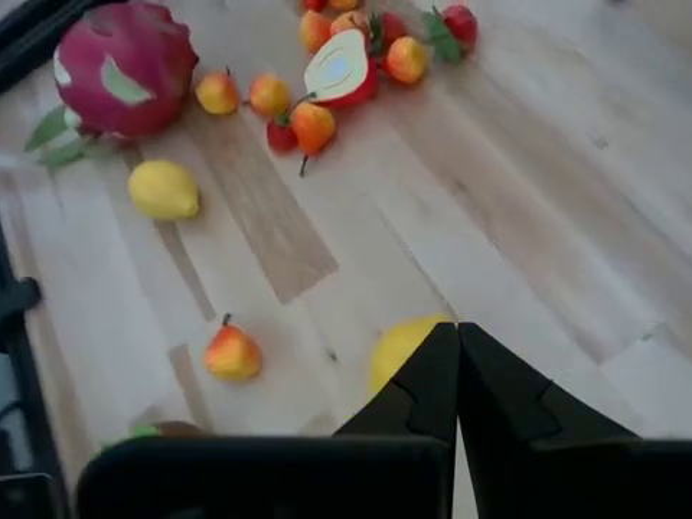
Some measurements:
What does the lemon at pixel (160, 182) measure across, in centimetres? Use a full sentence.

The lemon at pixel (160, 182) is roughly 4.5 centimetres across.

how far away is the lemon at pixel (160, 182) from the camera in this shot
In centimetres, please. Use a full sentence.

Measured from the camera, the lemon at pixel (160, 182) is 33.3 centimetres away.

